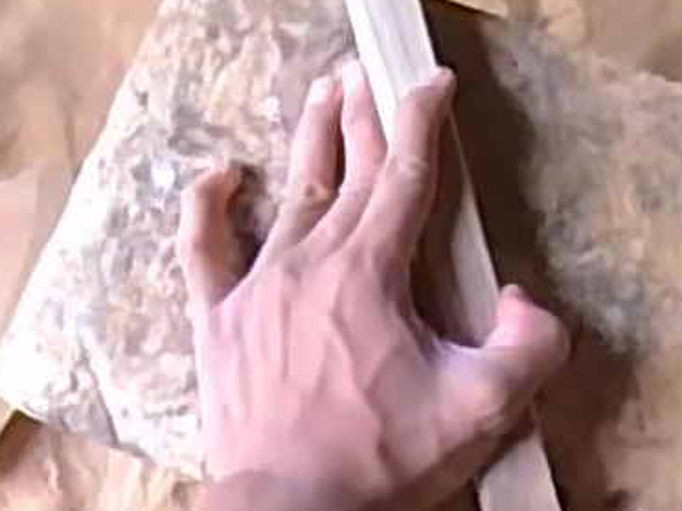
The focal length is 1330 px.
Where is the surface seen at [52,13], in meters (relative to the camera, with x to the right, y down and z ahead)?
(-0.146, -0.123, 0.699)

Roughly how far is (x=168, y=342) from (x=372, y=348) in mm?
91

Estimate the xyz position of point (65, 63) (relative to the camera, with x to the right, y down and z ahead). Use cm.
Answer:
(-13.8, -9.7, 69.1)

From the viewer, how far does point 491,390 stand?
447mm

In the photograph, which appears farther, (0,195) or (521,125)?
(0,195)

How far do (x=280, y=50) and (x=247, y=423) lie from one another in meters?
0.153

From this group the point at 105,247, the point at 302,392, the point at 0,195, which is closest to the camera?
the point at 302,392

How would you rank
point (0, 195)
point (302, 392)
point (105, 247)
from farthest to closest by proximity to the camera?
1. point (0, 195)
2. point (105, 247)
3. point (302, 392)

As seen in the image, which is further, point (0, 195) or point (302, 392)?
point (0, 195)

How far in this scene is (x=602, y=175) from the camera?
0.524m

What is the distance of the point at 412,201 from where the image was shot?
0.471 m

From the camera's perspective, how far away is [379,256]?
0.457 m

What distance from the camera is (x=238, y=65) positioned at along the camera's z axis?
530 mm

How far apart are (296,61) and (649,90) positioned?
0.143m

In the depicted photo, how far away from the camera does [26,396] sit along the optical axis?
0.500 m

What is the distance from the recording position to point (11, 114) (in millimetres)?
690

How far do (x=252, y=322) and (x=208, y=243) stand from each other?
39 mm

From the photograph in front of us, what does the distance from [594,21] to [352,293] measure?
31.9 cm

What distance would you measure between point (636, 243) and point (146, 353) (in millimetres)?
193

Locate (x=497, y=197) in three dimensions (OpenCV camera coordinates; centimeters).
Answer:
(6.1, -2.3, 52.0)

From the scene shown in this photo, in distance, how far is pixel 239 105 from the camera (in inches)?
20.61

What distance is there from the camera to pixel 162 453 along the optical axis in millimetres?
497

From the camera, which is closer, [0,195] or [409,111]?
[409,111]
